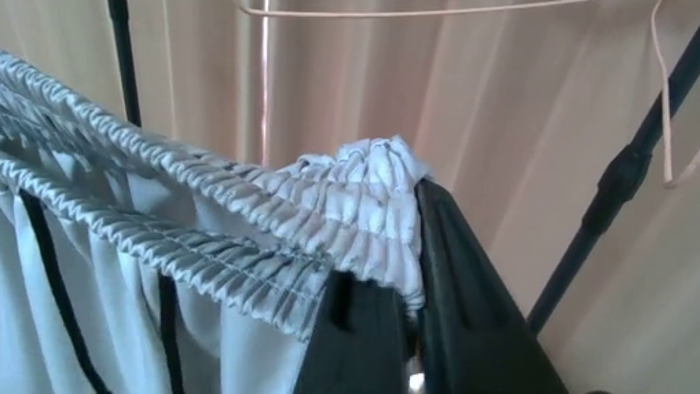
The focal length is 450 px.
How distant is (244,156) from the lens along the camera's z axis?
0.915 meters

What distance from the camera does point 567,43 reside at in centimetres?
58.8

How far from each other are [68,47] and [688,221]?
1188mm

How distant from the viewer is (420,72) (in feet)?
2.226

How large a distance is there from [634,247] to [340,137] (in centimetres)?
53.0

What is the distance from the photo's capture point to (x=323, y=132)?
2.678 ft

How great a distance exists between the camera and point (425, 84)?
69.3 cm

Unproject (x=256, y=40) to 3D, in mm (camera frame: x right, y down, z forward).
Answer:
(-154, -259, 757)

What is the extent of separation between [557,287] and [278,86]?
1.774 ft

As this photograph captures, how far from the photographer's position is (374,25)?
66.7cm

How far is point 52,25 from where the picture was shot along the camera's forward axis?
3.037 feet

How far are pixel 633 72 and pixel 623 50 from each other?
0.106ft

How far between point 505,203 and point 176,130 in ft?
2.136

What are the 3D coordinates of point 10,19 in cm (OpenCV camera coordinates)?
(-70.1, -36.5, 95.7)

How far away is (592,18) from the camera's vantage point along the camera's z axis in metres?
0.562

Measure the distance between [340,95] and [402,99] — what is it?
0.112 metres

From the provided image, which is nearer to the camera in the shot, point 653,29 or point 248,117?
point 653,29

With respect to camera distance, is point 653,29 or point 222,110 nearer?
point 653,29

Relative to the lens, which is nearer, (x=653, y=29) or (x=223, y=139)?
(x=653, y=29)

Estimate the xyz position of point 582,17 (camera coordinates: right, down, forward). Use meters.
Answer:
(0.299, -0.231, 0.566)

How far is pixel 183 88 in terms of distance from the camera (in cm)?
84.0
